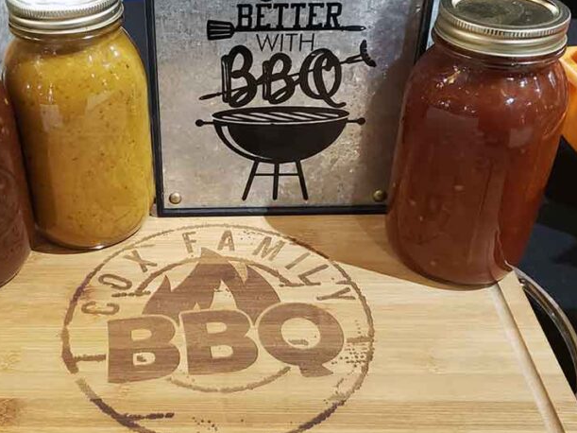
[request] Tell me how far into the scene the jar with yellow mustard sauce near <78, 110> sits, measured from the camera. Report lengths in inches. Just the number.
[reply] 26.8
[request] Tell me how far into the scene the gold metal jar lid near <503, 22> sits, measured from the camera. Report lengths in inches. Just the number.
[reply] 25.4
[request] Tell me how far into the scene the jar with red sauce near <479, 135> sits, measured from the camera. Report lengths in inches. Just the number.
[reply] 25.6
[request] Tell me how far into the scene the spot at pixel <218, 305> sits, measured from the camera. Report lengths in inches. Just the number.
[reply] 27.5
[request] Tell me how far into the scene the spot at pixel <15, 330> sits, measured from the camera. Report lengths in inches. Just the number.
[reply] 26.9
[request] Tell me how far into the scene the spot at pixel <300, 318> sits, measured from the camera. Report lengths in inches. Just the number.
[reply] 27.1
